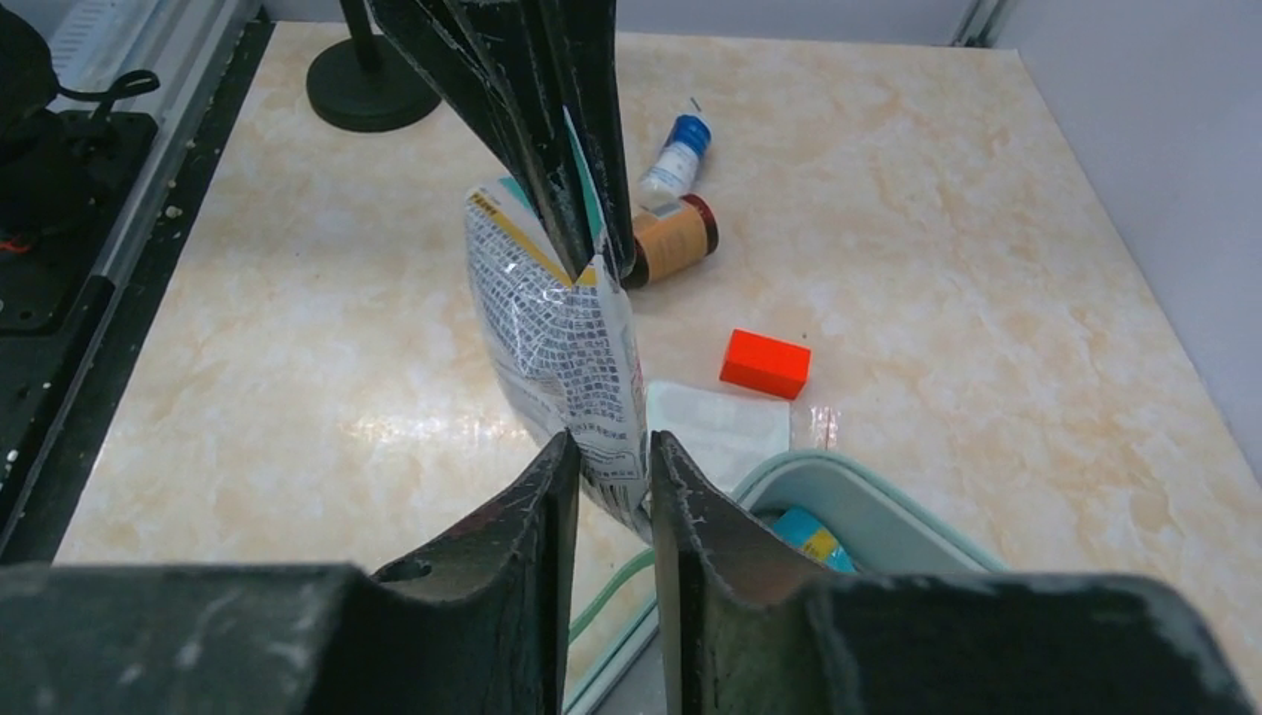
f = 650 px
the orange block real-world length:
5.0 cm
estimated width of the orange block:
3.4 cm
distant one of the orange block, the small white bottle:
The small white bottle
